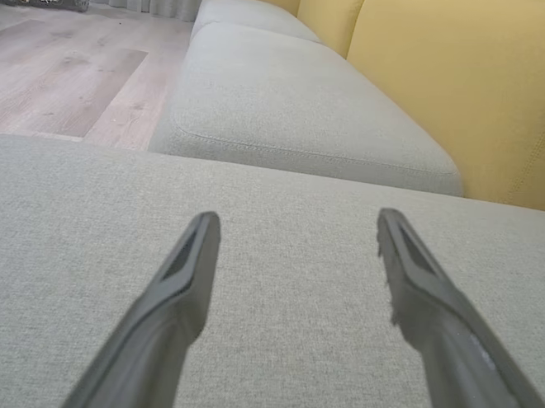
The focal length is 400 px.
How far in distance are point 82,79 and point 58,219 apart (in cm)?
160.2

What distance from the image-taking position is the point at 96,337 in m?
0.238

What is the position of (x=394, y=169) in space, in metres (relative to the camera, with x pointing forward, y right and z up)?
(0.680, 0.209, 0.060)

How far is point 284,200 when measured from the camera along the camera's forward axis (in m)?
0.408

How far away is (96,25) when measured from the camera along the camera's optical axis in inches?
103.33

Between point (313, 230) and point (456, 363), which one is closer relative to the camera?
point (456, 363)

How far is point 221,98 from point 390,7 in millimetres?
842

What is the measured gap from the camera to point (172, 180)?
1.340 ft

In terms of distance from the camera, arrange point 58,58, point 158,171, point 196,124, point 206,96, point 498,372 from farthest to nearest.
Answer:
1. point 58,58
2. point 206,96
3. point 196,124
4. point 158,171
5. point 498,372

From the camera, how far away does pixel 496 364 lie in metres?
0.063

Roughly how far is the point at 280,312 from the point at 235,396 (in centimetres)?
6.6

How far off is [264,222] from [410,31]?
0.964m

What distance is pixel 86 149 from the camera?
0.452 metres

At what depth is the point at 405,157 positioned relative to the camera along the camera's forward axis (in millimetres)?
702

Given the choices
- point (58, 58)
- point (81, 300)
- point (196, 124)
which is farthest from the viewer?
point (58, 58)

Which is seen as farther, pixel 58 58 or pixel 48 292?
pixel 58 58

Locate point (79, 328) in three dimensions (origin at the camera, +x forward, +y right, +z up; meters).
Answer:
(0.241, -0.111, -0.072)

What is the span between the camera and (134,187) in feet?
1.257

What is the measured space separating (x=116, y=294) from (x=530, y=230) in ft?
1.489

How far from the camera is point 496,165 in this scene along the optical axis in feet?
2.338

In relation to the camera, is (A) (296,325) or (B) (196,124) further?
(B) (196,124)

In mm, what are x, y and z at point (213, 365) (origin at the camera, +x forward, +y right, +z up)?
(235, -33, -92)

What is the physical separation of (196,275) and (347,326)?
212 mm
